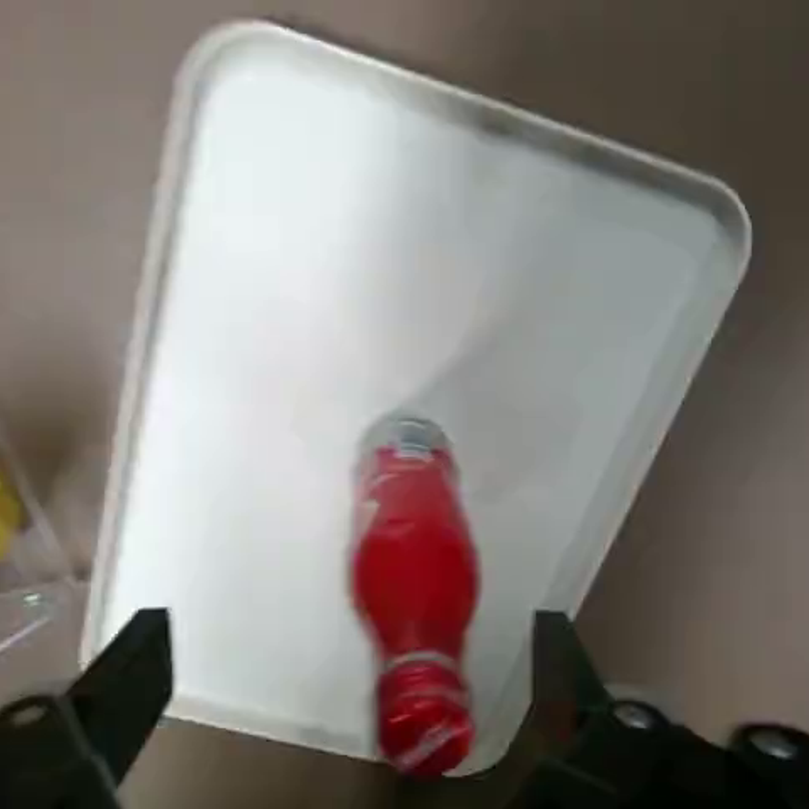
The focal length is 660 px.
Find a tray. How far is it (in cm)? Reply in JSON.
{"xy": [381, 240], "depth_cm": 30.9}
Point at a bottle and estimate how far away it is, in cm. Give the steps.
Location: (415, 557)
Opposite edges: (353, 596), (476, 596)
Size in the image = 476 − 353 = 123 px
Actual size ≈ 4.7 cm
Distance = focal length × actual size / size in the image = 660 × 4.7 / 123 = 25.2 cm
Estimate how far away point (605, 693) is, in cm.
10.7
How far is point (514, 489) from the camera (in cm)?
35.7
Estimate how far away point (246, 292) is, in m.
0.317
